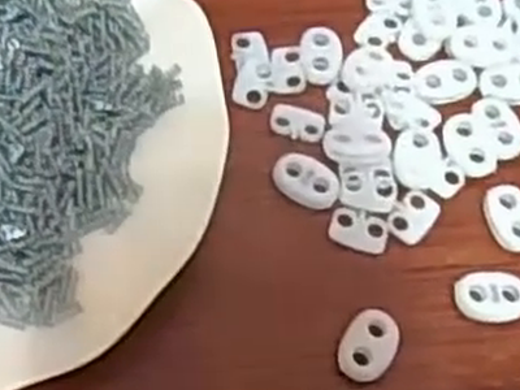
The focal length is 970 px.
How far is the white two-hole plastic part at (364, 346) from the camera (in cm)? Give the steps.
Edges: (368, 308), (368, 383)
Real span: about 2.3 cm
Span in pixels = 383 - 308 = 75 px
Distance = focal length * real span / span in pixels = 970 * 2.3 / 75 = 29.7 cm
